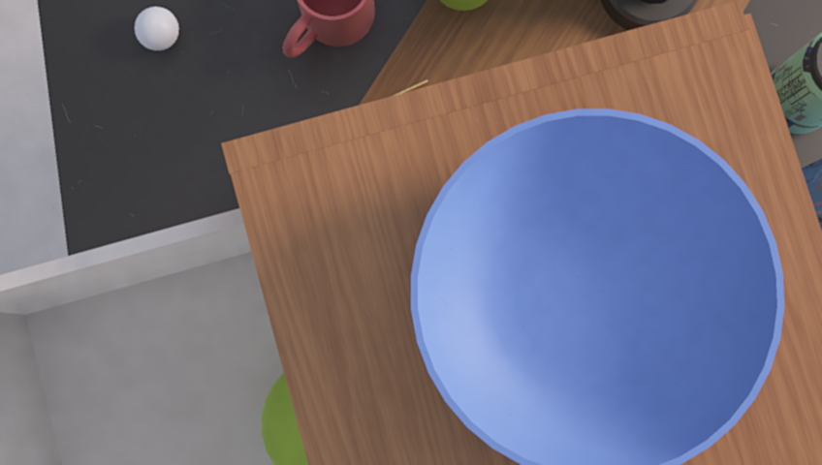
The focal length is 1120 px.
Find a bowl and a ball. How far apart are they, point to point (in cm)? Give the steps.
Bowl: pixel (597, 292), depth ≈ 51.8 cm
Ball: pixel (156, 28), depth ≈ 101.9 cm
Offset in the image plane ≈ 38.4 cm
Depth offset = 101.9 - 51.8 = 50.1 cm
Total distance = √(offset in the image plane² + depth offset²) = √(38.4² + 50.1²) = 63.1 cm
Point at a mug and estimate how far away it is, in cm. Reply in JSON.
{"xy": [330, 26], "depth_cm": 99.3}
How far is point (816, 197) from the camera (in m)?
0.890
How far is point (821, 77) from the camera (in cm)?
91.1
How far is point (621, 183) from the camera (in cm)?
51.7
